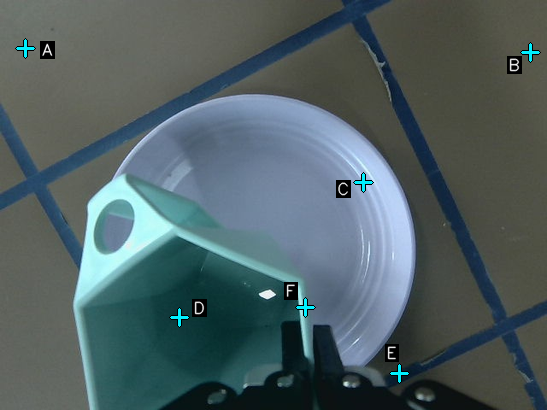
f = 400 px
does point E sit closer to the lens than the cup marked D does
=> no
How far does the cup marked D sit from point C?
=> 0.139m
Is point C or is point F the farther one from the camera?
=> point C
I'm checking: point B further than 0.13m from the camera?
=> yes
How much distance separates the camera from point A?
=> 0.261m
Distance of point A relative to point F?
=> 0.257m
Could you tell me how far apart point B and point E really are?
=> 0.234m
